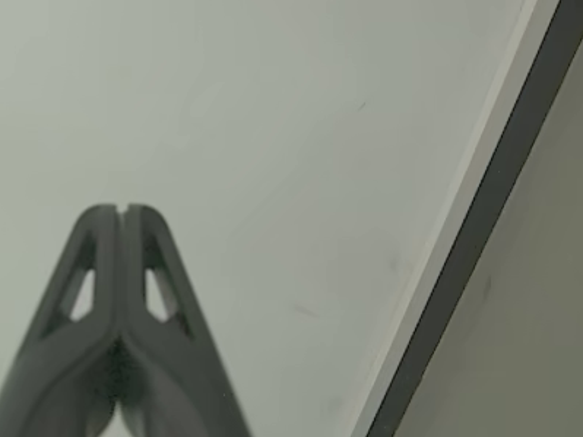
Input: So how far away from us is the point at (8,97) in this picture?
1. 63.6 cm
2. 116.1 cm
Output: 1
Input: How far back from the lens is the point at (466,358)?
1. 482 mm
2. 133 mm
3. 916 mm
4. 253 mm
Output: 3
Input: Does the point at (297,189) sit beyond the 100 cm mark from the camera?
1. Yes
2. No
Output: 2
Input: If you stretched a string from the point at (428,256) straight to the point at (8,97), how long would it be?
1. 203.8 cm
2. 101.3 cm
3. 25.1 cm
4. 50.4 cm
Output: 4
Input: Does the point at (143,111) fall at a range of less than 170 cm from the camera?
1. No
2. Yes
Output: 2
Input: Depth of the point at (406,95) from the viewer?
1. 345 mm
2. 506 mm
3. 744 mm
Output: 3
